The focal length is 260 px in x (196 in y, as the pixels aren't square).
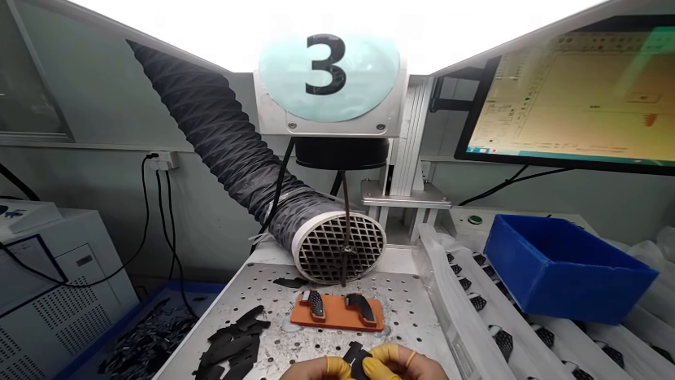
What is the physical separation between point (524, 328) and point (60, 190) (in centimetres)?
166.0

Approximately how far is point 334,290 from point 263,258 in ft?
0.600

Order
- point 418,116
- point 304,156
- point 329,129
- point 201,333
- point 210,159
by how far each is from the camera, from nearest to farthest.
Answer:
point 329,129 < point 304,156 < point 201,333 < point 418,116 < point 210,159

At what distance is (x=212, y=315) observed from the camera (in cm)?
34.2

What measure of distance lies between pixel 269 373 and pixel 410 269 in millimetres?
305

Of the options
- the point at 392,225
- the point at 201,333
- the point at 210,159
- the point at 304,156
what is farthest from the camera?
the point at 392,225

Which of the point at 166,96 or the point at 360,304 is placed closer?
the point at 360,304

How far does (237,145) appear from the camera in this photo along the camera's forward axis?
532 mm

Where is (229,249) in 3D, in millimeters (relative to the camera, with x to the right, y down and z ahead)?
(-560, 406, 1288)

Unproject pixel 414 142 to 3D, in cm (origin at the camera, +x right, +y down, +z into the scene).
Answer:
(14.3, -11.6, 48.9)

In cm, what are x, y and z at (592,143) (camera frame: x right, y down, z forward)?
(41.2, -9.8, 43.0)

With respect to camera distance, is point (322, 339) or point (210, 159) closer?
point (322, 339)

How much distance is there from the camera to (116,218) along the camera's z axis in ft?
3.276

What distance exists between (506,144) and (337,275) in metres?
0.412

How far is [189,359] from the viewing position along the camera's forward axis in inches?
10.79

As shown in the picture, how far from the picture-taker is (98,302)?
845 mm

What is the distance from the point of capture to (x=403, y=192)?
0.541 m

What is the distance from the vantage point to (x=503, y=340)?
0.305 m

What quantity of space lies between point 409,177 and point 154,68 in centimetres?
57.2

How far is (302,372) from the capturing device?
0.701ft

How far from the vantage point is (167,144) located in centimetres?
98.6

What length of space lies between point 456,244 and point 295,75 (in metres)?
0.477

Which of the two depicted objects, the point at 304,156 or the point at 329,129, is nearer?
the point at 329,129
